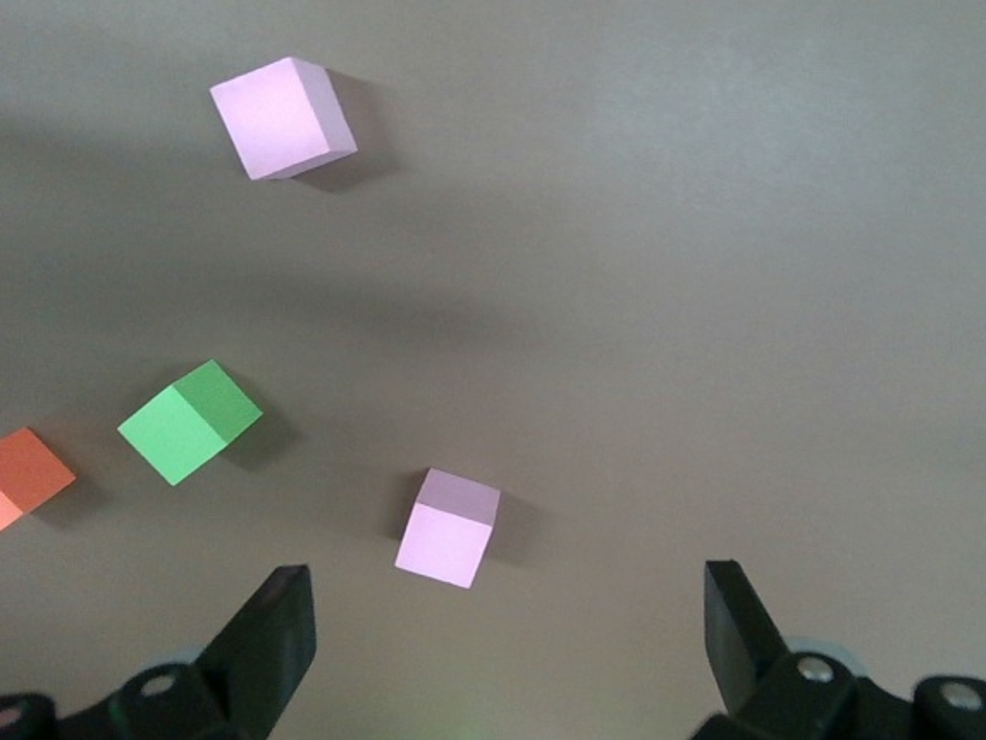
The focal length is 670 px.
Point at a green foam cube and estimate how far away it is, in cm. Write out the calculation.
Position in the image: (190, 422)
Edge pixels: (166, 391), (217, 454)
Apparent size = √((217 − 166)² + (454 − 391)²) = 81 px
Actual size ≈ 5.8 cm
Depth = focal length × actual size / apparent size = 670 × 5.8 / 81 = 48.0 cm
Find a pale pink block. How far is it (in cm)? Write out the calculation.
Position in the image: (281, 112)
Edge pixels: (233, 139), (335, 99)
Apparent size = √((335 − 233)² + (139 − 99)²) = 110 px
Actual size ≈ 7.4 cm
Depth = focal length × actual size / apparent size = 670 × 7.4 / 110 = 45.1 cm
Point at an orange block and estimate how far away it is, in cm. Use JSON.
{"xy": [31, 474], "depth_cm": 53.0}
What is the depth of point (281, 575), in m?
0.139
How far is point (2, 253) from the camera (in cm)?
52.3
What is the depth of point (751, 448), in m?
0.545
